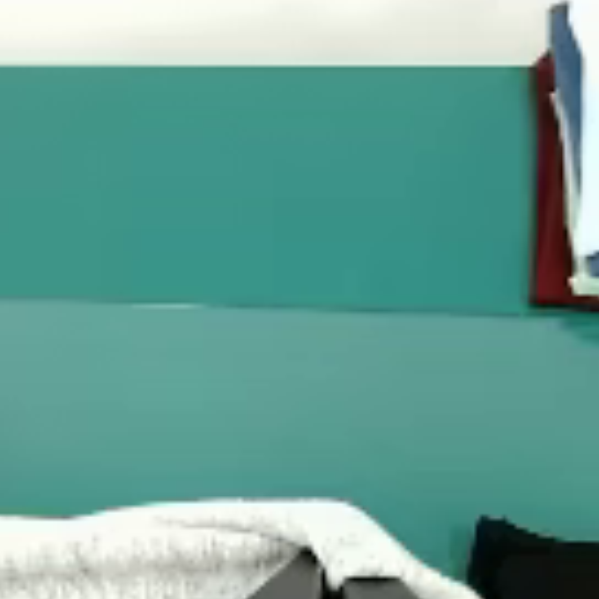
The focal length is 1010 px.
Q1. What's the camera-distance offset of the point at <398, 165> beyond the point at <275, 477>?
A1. 19.2 centimetres

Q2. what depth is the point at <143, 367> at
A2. 81.7 centimetres

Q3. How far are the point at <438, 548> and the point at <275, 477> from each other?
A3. 13.1 centimetres

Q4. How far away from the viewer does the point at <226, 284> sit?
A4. 85.6 centimetres

